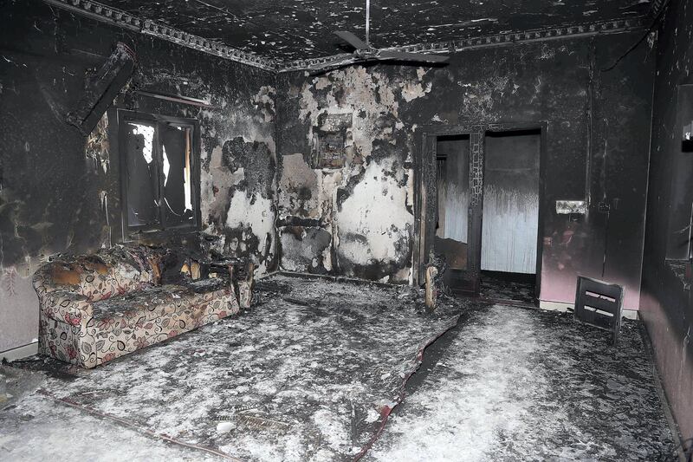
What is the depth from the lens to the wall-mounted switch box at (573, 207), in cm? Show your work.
Edges: (555, 207), (586, 207)
Real size across the line of sight: about 39.6 cm
Apparent size = 586 - 555 = 31 px
Focal length: about 440 px
Depth = focal length * real size / apparent size = 440 * 39.6 / 31 = 562.1 cm
